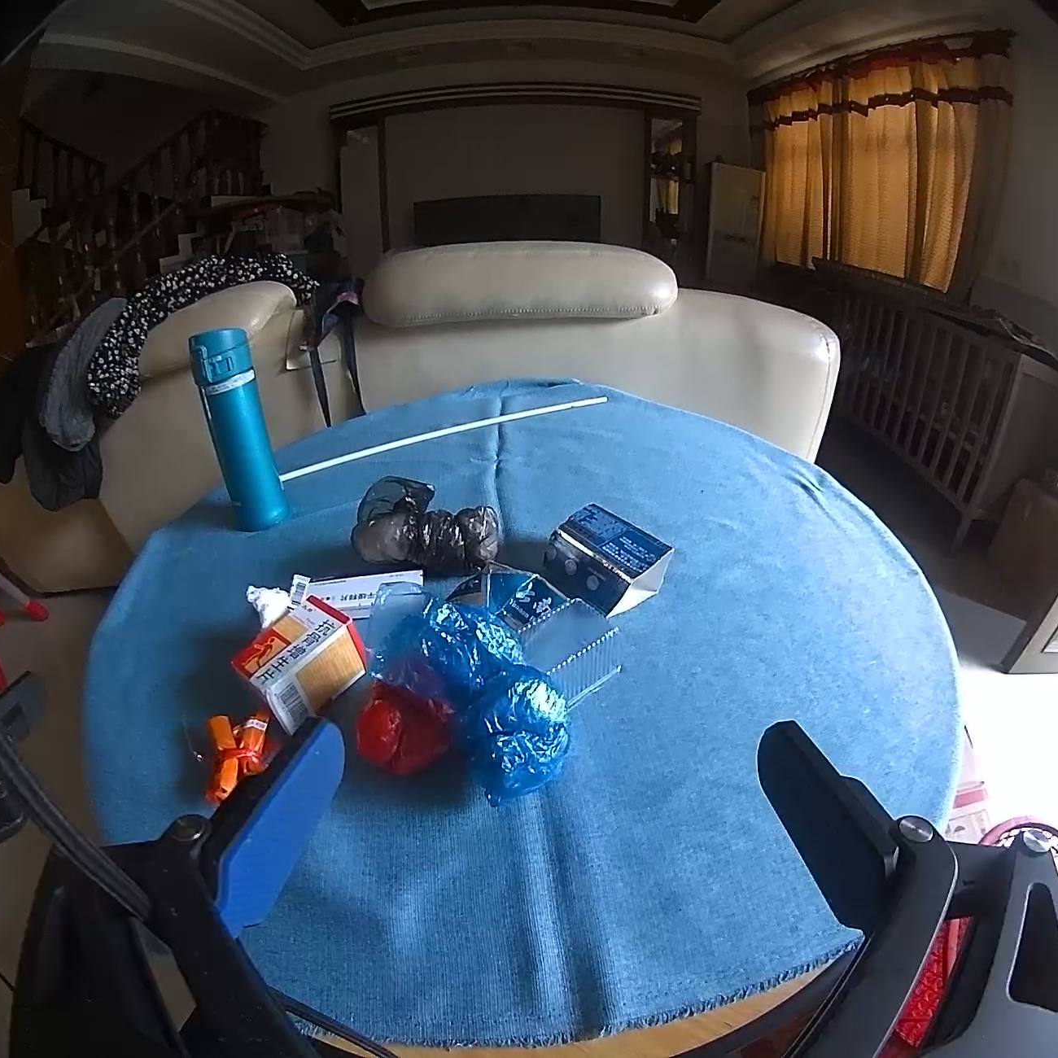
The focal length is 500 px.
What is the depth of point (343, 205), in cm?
336.7
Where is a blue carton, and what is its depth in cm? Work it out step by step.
Position in the image: (600, 556)
Edge pixels: (552, 533), (657, 591)
Apparent size = √((657 − 552)² + (591 − 533)²) = 120 px
Actual size ≈ 9.7 cm
Depth = focal length × actual size / apparent size = 500 × 9.7 / 120 = 40.4 cm
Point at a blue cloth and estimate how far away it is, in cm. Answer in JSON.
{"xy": [644, 890], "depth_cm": 22.1}
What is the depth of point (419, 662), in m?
0.250
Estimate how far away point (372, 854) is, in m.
0.233
